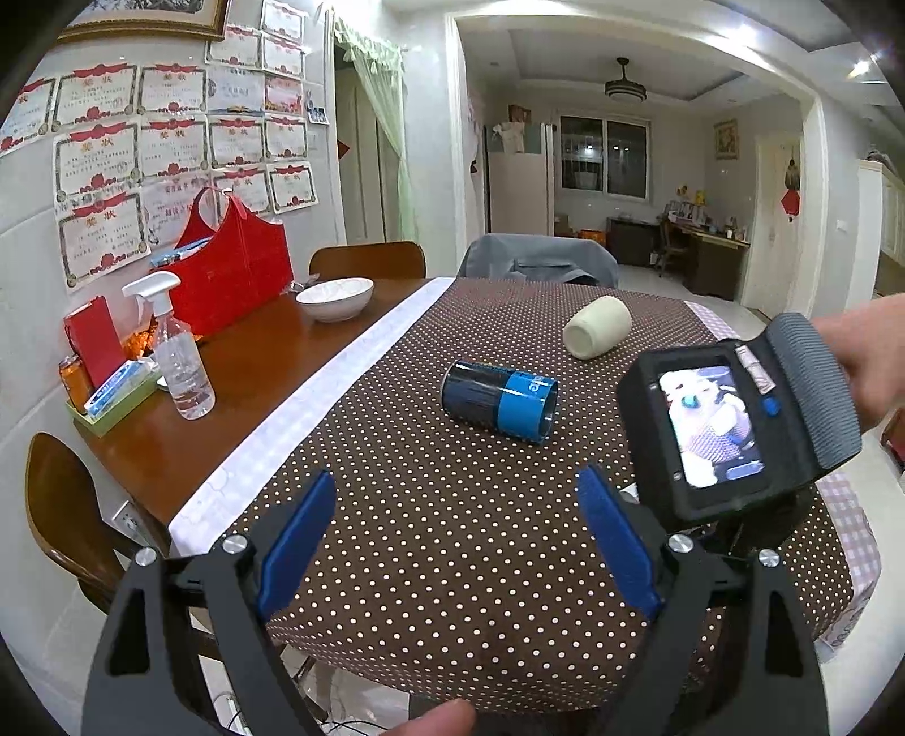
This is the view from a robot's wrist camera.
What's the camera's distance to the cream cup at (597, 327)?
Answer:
45.5 centimeters
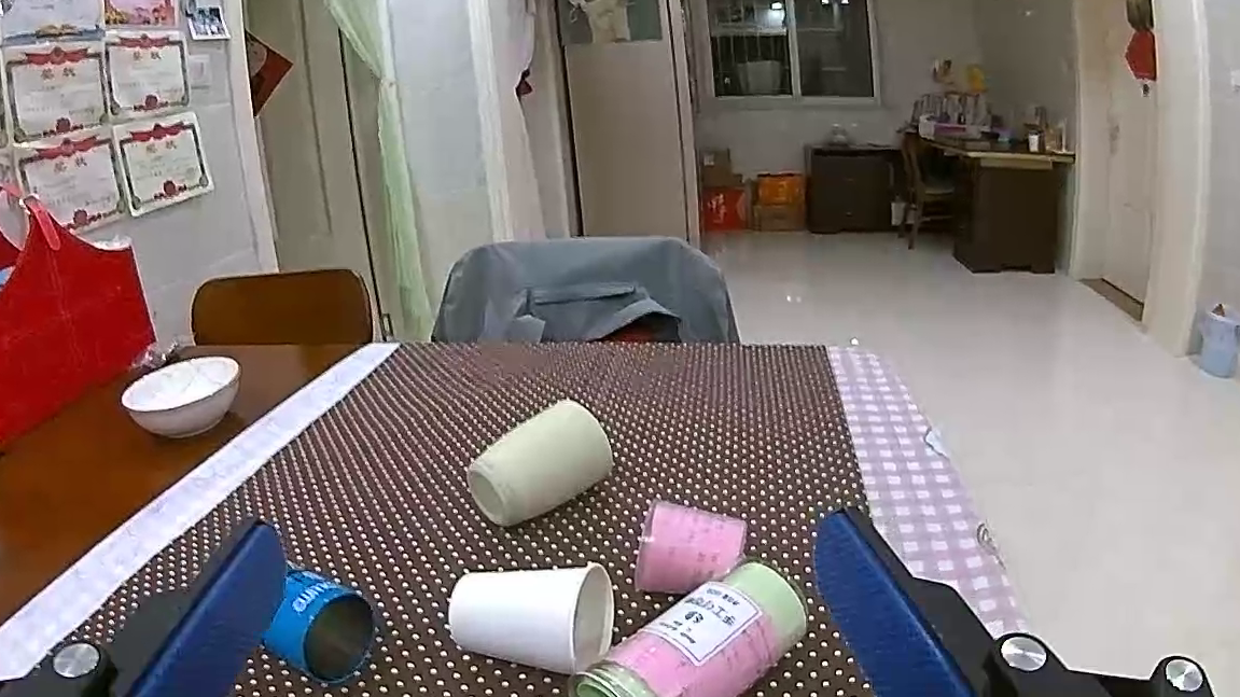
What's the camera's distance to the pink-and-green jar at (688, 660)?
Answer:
30.0 centimeters
